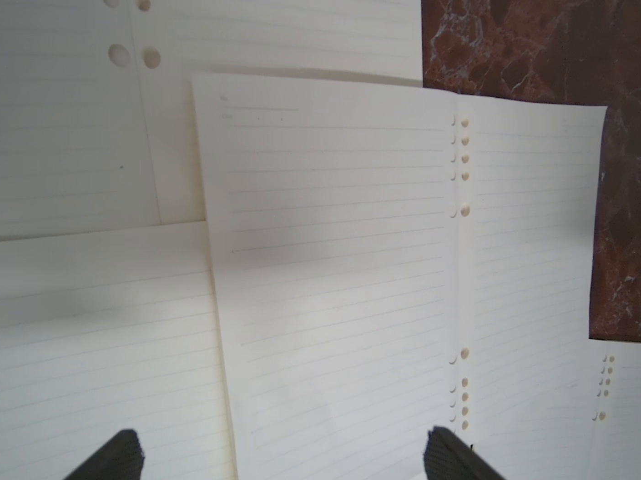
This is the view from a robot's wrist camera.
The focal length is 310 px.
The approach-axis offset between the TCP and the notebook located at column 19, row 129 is 6.6cm.
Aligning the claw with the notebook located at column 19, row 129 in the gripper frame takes 10.1cm left and 8.1cm up.
